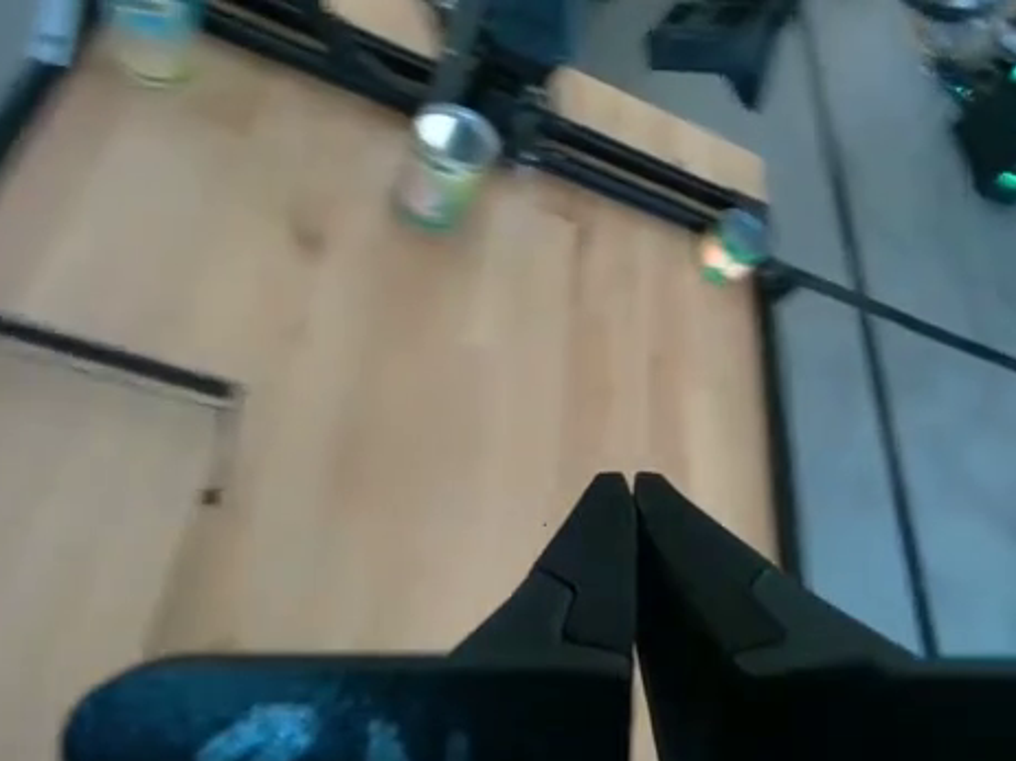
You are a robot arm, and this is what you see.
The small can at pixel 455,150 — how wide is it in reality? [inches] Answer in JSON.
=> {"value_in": 2.5}
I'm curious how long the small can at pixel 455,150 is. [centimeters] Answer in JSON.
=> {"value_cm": 11.3}
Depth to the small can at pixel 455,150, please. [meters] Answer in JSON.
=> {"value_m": 0.617}
